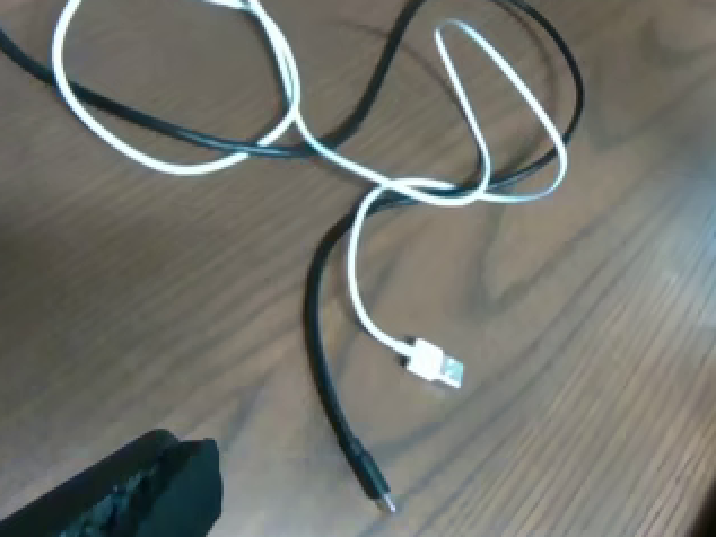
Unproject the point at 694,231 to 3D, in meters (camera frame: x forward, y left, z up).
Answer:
(0.415, -0.202, 0.022)

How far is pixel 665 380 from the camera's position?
1.220ft

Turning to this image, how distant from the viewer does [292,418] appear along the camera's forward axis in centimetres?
30.3

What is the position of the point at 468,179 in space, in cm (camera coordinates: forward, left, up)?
(37.0, -5.7, 4.6)

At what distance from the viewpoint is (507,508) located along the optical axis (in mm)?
320

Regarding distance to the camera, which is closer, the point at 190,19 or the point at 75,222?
the point at 75,222

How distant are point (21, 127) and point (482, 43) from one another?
0.762ft

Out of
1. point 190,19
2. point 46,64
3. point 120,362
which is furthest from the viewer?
point 190,19

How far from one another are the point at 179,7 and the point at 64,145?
87 millimetres

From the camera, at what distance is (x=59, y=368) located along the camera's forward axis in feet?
0.92

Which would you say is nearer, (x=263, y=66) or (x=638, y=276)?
(x=263, y=66)

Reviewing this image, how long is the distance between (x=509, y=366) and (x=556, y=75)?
0.18m

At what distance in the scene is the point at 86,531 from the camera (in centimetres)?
8.0

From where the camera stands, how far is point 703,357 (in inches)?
15.18

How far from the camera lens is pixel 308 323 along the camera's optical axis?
0.32m

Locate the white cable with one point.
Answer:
(355, 269)

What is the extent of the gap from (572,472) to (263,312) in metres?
0.16

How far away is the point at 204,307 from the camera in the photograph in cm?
30.5
